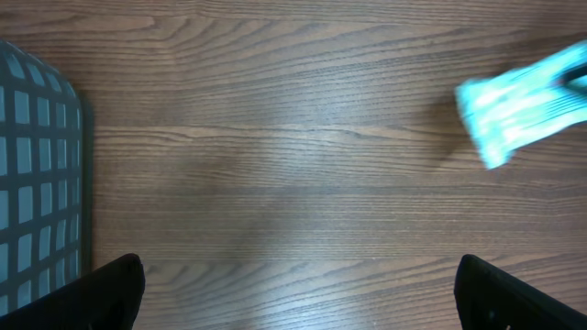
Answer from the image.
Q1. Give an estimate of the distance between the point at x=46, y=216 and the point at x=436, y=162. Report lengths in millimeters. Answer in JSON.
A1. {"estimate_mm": 400}

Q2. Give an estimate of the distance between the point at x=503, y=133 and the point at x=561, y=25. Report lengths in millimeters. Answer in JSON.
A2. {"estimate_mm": 215}

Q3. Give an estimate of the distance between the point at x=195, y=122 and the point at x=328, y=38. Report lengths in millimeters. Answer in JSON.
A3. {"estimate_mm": 184}

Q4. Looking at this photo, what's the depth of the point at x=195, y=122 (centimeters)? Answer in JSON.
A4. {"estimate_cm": 34.3}

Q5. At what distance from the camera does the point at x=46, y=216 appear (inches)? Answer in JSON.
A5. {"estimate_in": 9.5}

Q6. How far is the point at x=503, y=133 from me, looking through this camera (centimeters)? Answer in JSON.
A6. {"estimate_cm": 28.0}

